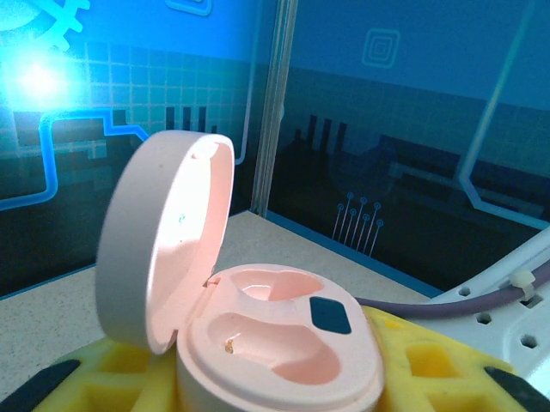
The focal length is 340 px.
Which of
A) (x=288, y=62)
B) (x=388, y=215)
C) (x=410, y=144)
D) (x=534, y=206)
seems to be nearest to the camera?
(x=534, y=206)

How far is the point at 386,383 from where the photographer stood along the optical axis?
6.3 centimetres

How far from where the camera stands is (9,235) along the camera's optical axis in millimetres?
540

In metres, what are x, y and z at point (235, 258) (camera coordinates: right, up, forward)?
(-0.088, -0.118, 0.742)

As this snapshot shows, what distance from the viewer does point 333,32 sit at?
30.63 inches

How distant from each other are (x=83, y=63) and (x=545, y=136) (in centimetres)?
80.0

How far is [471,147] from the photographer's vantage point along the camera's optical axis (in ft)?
2.167

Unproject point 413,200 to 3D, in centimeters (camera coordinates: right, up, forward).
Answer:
(31.3, 1.1, 75.2)

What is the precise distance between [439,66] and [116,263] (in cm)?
76.0

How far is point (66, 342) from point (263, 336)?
20.83 inches

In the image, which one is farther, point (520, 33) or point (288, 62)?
point (288, 62)

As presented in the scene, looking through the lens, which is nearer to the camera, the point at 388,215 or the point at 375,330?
the point at 375,330

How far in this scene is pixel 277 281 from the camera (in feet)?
0.329

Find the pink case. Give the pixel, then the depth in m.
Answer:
(344, 378), 0.061 m

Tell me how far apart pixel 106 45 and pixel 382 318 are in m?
0.637

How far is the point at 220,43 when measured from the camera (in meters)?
0.730

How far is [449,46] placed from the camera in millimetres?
646

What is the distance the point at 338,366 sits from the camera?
64mm
